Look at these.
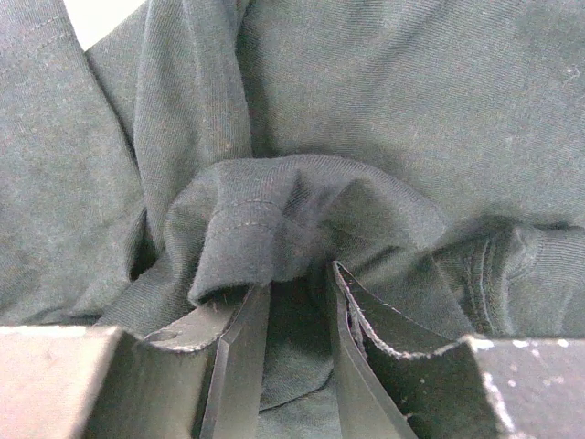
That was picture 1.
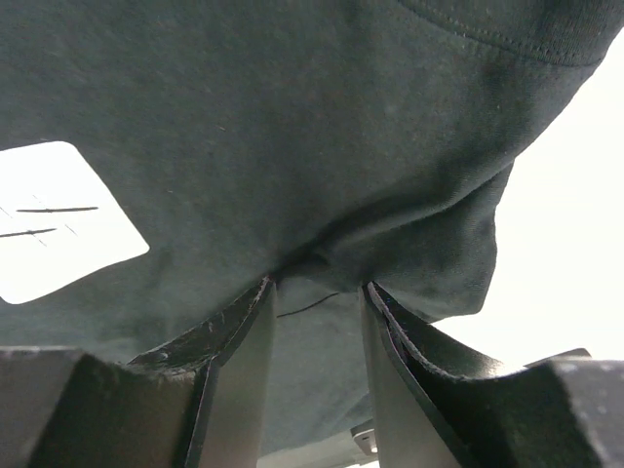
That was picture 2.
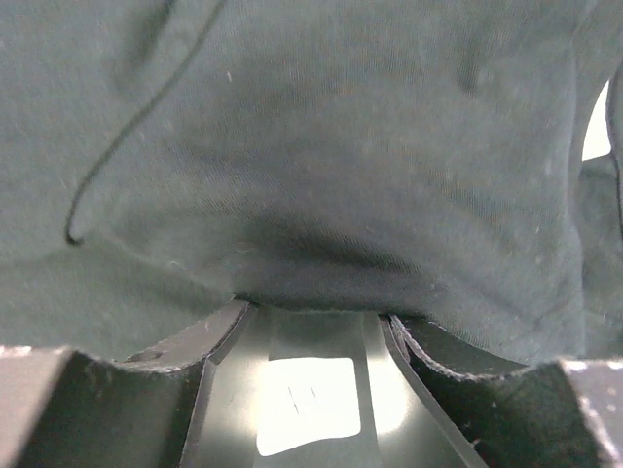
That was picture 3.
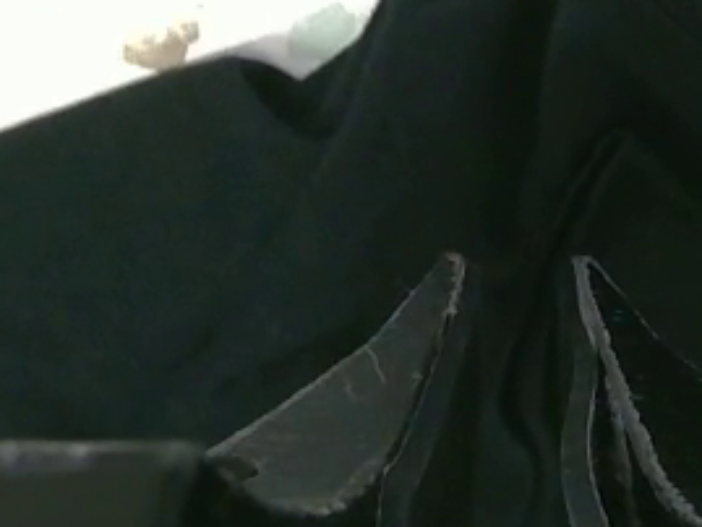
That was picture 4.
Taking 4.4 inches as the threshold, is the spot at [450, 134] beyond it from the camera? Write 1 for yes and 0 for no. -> 1
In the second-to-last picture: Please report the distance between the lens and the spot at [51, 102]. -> 4.6 inches
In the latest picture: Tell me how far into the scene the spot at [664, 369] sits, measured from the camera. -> 3.9 inches
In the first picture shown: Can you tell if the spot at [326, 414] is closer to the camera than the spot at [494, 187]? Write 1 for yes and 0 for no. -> 0
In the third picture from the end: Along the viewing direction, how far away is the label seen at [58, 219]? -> 4.9 inches
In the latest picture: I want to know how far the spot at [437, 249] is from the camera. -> 7.1 inches
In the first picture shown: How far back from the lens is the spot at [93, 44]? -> 4.9 inches
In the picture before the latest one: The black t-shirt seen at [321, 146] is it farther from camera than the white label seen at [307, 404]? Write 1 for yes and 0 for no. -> 0
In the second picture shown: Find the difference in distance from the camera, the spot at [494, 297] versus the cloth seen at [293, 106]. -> 4.1 inches
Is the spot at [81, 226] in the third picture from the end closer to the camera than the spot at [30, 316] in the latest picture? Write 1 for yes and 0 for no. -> 1
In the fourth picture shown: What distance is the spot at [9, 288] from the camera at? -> 8.4 inches
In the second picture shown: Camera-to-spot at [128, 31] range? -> 3.7 inches
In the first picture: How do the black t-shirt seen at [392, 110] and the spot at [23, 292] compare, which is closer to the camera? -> the black t-shirt seen at [392, 110]
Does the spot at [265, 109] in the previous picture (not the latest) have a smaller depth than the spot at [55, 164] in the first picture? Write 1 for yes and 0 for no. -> 1
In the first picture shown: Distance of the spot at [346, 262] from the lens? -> 5.8 inches
